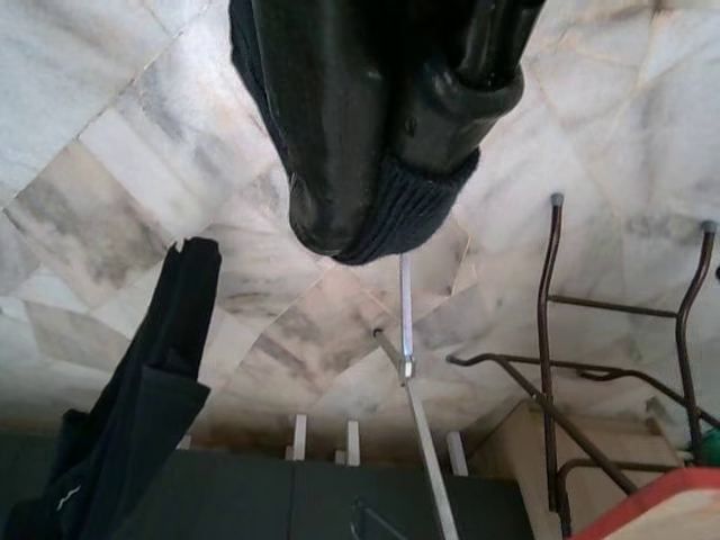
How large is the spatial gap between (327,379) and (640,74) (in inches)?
44.09

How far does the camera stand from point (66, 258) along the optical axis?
1.078 m

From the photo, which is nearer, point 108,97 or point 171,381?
point 171,381

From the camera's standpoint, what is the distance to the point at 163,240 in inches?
41.16

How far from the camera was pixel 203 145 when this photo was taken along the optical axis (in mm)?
893

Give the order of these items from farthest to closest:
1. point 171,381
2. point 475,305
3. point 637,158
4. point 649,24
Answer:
1. point 475,305
2. point 637,158
3. point 649,24
4. point 171,381

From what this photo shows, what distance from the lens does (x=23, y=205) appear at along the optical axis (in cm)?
97.2

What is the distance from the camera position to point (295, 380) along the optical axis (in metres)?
1.446

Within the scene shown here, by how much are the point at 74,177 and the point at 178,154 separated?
231mm

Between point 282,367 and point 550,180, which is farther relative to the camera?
point 282,367

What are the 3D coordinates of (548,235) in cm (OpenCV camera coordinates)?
(44.7, -9.9, 106.8)

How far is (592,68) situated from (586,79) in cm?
2.0

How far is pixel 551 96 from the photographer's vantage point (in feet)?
2.807

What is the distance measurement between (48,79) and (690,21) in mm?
1143

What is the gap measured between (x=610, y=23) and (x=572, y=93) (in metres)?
0.124

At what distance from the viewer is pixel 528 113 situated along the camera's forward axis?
0.875 meters

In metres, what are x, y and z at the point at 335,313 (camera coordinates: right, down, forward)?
(-0.064, 0.097, 1.230)

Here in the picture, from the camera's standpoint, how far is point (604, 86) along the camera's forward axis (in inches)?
33.42

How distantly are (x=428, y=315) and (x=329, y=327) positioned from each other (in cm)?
27.7

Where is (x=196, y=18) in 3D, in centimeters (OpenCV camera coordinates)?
(-27.3, -43.4, 75.2)

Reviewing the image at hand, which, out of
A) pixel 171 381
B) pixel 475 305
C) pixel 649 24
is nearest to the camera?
pixel 171 381

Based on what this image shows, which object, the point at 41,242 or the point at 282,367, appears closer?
the point at 41,242

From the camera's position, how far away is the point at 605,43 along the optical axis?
0.804m
